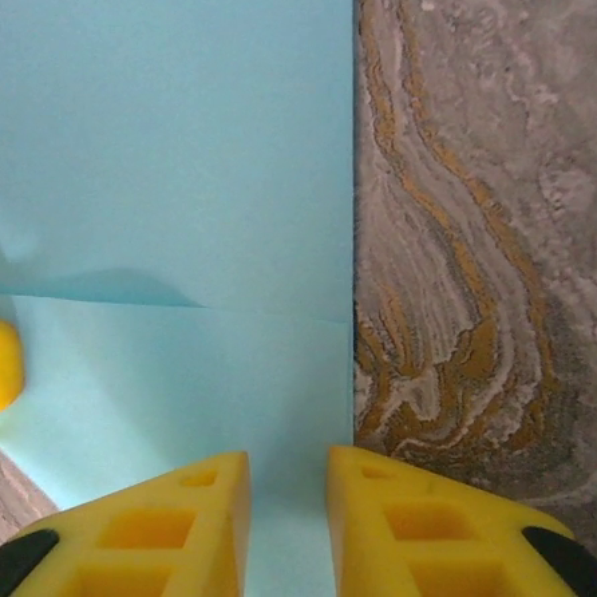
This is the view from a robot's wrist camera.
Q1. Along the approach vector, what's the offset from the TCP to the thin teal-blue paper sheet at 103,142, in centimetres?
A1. 3.8 cm in the pointing direction.

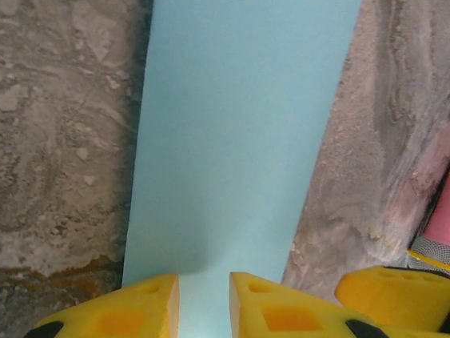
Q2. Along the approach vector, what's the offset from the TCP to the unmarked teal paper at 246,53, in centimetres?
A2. 2.6 cm in the pointing direction.

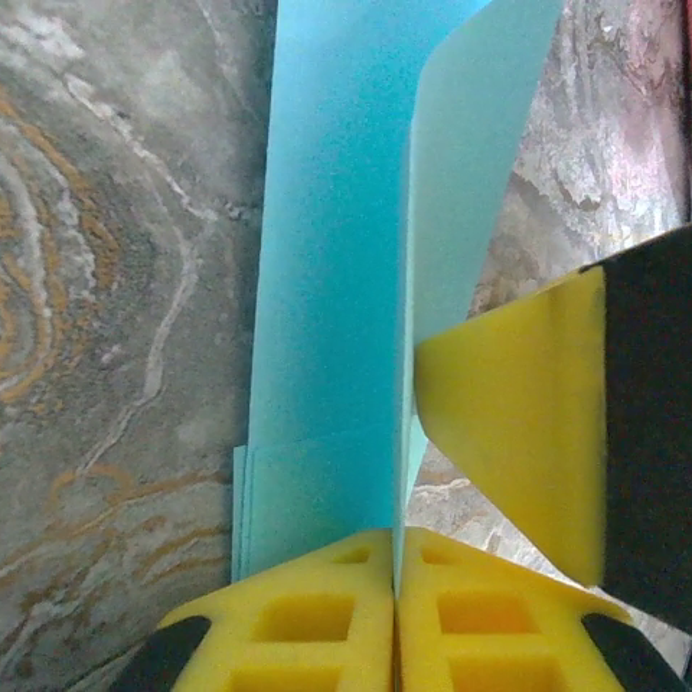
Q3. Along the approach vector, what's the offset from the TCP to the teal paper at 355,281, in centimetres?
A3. 2.1 cm in the pointing direction.

